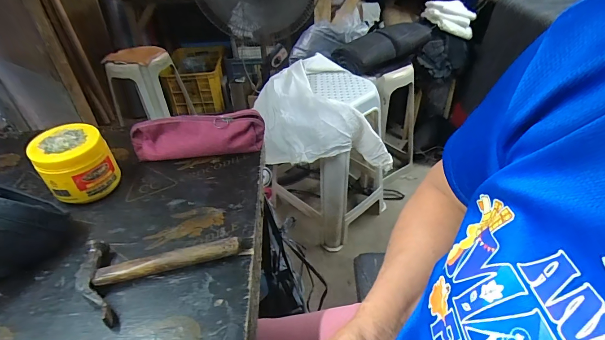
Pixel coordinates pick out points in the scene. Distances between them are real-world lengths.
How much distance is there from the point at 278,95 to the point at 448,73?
877mm

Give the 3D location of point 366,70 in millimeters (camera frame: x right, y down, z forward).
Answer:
(240, -370, 1216)

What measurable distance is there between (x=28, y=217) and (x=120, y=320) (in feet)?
0.58

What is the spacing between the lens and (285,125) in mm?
1067

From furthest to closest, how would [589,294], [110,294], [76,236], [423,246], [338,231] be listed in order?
1. [338,231]
2. [76,236]
3. [110,294]
4. [423,246]
5. [589,294]

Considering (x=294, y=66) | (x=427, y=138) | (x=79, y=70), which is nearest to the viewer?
(x=294, y=66)

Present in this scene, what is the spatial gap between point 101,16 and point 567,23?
2.80 m

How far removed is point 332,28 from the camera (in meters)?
1.47

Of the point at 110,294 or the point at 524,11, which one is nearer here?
the point at 110,294

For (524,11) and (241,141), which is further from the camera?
(524,11)

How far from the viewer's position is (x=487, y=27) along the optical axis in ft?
4.52

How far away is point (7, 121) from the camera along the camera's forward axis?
188.8cm

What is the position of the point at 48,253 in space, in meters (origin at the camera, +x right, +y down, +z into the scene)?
(-0.326, 0.107, 0.419)

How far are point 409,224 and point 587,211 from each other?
215mm

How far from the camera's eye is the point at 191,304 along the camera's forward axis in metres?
0.37

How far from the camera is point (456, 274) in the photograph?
22.0 centimetres

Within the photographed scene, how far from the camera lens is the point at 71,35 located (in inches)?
86.11

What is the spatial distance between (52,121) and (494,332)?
2.04m

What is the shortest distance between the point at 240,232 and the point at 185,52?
234.9 cm

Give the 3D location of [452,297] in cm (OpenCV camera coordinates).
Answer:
(9.9, 8.4, 21.5)

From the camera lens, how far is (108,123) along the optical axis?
7.382 feet

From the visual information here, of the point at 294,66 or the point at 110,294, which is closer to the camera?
the point at 110,294

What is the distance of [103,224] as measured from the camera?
47.2 centimetres
